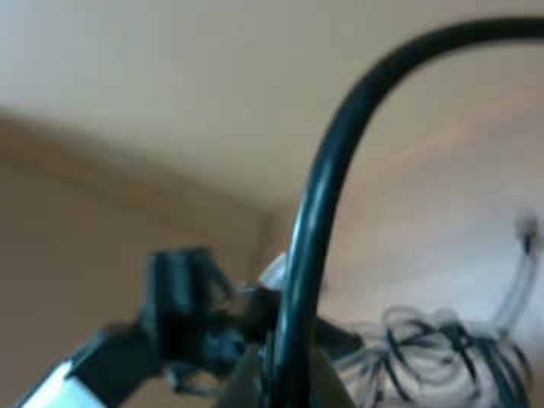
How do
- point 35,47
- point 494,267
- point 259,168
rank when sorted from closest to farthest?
point 494,267, point 35,47, point 259,168

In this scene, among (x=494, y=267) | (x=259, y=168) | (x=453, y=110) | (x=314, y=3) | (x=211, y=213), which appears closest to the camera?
(x=494, y=267)

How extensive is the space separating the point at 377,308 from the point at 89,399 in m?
0.403

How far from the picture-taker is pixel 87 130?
102.9 cm

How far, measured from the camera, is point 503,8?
20.27 inches

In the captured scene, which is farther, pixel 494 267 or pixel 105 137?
pixel 105 137

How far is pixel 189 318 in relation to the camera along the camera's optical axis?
19.14 inches

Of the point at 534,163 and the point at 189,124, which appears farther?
the point at 189,124

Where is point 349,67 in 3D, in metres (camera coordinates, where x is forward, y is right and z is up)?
(0.667, 0.107, 0.187)

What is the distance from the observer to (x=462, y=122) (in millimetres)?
681

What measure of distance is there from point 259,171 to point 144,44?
374mm

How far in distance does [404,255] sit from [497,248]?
0.162m

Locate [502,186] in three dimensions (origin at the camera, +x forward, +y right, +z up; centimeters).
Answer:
(56.9, 27.1, 2.1)

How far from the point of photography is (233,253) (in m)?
1.194

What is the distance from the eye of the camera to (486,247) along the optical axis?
0.553 metres

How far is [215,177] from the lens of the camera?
1.103m

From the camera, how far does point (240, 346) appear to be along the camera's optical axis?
17.21 inches

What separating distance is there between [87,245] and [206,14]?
2.094 feet

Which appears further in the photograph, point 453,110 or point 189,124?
point 189,124

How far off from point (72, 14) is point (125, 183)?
486 millimetres

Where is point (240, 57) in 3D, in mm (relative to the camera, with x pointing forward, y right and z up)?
(702, -45, 211)

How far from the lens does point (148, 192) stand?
114.7cm

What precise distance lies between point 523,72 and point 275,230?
0.687 metres
